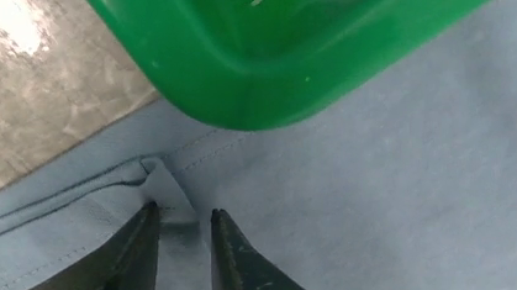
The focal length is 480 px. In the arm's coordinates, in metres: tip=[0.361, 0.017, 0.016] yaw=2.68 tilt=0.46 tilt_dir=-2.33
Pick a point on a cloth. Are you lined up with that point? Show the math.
Cloth: pixel (442, 189)
Where the gripper would land: (182, 210)
Error right in the image ≈ 0.088 m
Error up in the image ≈ 0.003 m
Image right, in the arm's axes = (cos(yaw), sin(yaw)) = (cos(2.68), sin(2.68)) = (-0.895, 0.445)
Image up, in the arm's axes = (-sin(yaw), cos(yaw)) = (-0.445, -0.895)
Move = error right × image right + error up × image up = 0.088 × (-0.895, 0.445) + 0.003 × (-0.445, -0.895) = (-0.080, 0.036) m
Target = tip + move = (0.361, 0.017) + (-0.080, 0.036) = (0.281, 0.053) m
Distance to move = √((-0.080)² + 0.036²) = 0.088 m
Lined up (within 0.02 m)? 0.088 ≥ 0.02, so no
